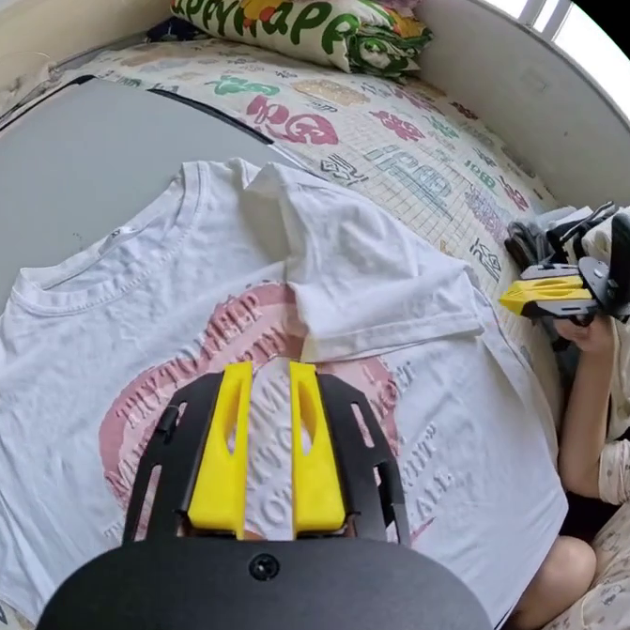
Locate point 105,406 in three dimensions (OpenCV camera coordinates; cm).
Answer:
(-21.5, 8.7, 20.4)

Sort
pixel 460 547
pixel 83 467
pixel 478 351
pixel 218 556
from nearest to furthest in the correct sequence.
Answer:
pixel 218 556 → pixel 83 467 → pixel 460 547 → pixel 478 351

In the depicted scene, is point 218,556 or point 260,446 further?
point 260,446

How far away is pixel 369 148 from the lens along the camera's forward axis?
544mm

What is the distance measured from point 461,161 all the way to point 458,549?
0.953m

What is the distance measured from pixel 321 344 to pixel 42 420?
338 mm

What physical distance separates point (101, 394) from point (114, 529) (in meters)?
0.147

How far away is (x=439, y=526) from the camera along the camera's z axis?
24.0cm

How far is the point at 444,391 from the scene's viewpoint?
0.310 meters

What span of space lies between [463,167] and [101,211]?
0.896m

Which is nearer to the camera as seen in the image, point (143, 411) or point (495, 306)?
point (143, 411)

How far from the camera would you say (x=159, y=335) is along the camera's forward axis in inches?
9.77

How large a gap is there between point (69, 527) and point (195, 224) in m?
0.401

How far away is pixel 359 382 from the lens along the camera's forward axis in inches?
11.09

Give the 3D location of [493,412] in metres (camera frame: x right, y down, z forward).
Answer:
(0.266, 0.127, 0.324)

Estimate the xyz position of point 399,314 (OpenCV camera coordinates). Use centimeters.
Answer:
(10.8, -0.3, 33.3)

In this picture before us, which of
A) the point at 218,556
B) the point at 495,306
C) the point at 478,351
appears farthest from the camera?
the point at 495,306

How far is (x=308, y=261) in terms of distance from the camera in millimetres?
330

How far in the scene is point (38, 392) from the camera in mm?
183

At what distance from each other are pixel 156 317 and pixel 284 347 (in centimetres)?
14.7

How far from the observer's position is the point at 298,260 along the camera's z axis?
0.327 meters

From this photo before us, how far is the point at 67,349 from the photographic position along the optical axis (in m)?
0.213
